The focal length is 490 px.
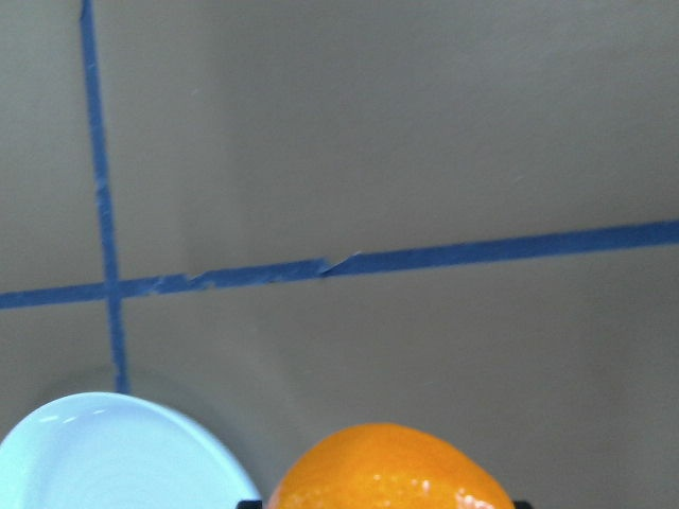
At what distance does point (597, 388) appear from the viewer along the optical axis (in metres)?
0.21

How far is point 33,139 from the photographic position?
0.968ft

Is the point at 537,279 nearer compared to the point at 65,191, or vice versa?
the point at 537,279

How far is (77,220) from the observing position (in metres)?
0.28

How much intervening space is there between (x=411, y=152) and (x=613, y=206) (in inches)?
3.52

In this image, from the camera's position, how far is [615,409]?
0.20m

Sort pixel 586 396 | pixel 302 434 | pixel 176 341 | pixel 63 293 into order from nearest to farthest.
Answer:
pixel 586 396
pixel 302 434
pixel 176 341
pixel 63 293

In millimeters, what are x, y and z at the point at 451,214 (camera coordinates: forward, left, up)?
(224, -51, 17)

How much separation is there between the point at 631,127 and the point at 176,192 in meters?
0.22

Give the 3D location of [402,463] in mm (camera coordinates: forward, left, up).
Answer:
(133, -17, -57)

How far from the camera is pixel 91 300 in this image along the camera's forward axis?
28.1cm

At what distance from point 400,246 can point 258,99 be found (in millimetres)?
106

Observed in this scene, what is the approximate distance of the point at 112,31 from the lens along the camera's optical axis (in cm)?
28.0

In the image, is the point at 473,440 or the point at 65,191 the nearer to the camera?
the point at 473,440

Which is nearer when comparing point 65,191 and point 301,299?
point 301,299

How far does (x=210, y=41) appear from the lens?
0.857 ft

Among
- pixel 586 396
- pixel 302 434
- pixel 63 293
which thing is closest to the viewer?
pixel 586 396

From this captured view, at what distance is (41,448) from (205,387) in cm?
11.0

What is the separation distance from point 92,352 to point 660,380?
0.28 m

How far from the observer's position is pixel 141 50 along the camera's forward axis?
0.898ft

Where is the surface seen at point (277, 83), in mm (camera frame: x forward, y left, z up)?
(250, 32, 86)

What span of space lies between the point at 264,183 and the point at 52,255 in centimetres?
14.2

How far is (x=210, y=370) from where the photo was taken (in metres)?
0.26
